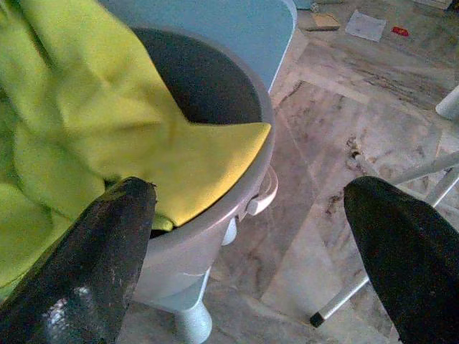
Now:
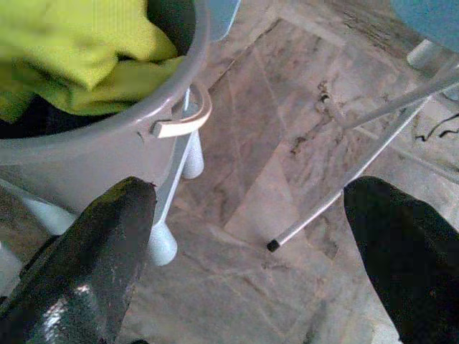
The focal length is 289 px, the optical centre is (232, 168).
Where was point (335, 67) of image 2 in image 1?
[362, 123]
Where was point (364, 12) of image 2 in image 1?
[384, 69]
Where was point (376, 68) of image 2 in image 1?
[405, 121]
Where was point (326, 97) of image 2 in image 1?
[357, 153]
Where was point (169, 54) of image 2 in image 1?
moved
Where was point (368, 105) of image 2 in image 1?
[403, 159]
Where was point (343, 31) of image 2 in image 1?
[366, 88]
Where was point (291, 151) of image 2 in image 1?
[326, 211]
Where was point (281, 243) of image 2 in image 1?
[326, 316]
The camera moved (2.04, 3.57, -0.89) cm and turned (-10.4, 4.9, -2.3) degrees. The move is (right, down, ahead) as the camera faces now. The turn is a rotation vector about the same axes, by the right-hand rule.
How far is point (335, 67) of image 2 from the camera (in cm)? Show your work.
In image 1: (362, 123)
Lens distortion: small
Corrected for the turn = (362, 123) rotated by (10.4, -4.9, 2.3) degrees = (341, 75)
Shift in y = 75 - 67 = 8 px, too small to triangulate
Depth by eye: about 115.2 cm
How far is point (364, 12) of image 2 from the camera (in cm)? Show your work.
In image 1: (384, 69)
Lens distortion: small
Corrected for the turn = (384, 69) rotated by (10.4, -4.9, 2.3) degrees = (369, 18)
Shift in y = 18 - 12 = 6 px, too small to triangulate
Depth by eye: about 134.9 cm
